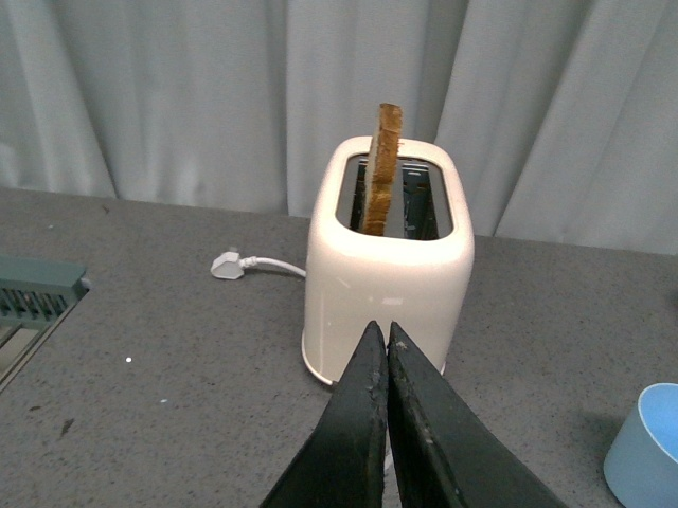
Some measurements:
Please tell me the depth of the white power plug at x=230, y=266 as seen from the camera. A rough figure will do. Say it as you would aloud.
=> fifty centimetres
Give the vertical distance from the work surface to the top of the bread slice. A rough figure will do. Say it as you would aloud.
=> twenty-four centimetres
